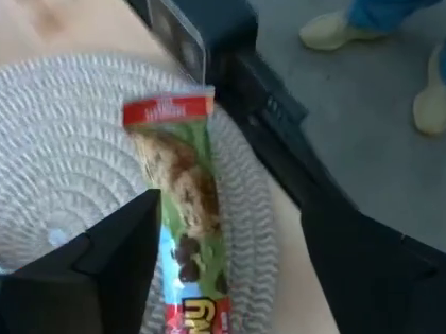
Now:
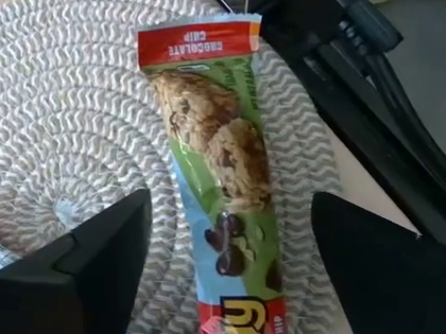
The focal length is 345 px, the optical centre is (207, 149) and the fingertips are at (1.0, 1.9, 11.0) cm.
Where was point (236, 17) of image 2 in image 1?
[196, 90]
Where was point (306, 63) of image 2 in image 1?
[249, 120]
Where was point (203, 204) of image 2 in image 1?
[170, 230]
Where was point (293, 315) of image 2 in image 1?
[239, 316]
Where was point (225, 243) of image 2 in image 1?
[186, 258]
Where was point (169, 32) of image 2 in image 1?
[146, 102]
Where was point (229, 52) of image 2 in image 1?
[190, 115]
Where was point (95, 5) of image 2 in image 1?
[84, 71]
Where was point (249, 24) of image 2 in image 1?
[205, 97]
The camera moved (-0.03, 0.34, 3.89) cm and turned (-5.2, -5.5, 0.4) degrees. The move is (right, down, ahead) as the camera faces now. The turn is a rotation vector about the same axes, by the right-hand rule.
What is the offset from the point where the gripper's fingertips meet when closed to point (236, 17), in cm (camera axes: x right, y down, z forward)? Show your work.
In image 1: (196, 90)
Lens distortion: small
Without the rotation = (196, 90) rotated by (5.2, 5.5, -0.4) degrees = (229, 57)
Parallax in y = 57 - 17 = 40 px
Pixels from centre = 57 - 149 = -92 px
Depth = (focal length * move down - pixels from centre * move ahead) / parallax = (345 * 0.34 - (-92) * 3.89) / 40 = (117.3 - (-357.88)) / 40 = 475.18 / 40 = 11.9 cm
Right of the camera = (x - centre x) * depth / focal length = (236 - 207) * 11.9 / 345 = 1.0 cm
Down from the camera = (y - centre y) * depth / focal length = (17 - 149) * 11.9 / 345 = -4.6 cm
Offset = (right, down, depth) - fingertips = (1.0, -4.6, 11.9) - (1.0, 1.9, 11.0) = (0.0, -6.5, 0.9) cm
Between the fingers? no
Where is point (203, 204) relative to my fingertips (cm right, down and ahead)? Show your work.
In image 1: (170, 230)
Lens distortion: small
Without the rotation = (170, 230) rotated by (5.2, 5.5, -0.4) degrees = (204, 197)
Parallax in y = 197 - 204 = -7 px, too small to triangulate
Estimated depth: about 10.5 cm
Right of the camera = (x - centre x) * depth / focal length = (203 - 207) * 10.5 / 345 = -0.1 cm
Down from the camera = (y - centre y) * depth / focal length = (204 - 149) * 10.5 / 345 = 1.7 cm
Offset = (right, down, depth) - fingertips = (-0.1, 1.7, 10.5) - (1.0, 1.9, 11.0) = (-1.1, -0.2, -0.5) cm
Between the fingers? yes
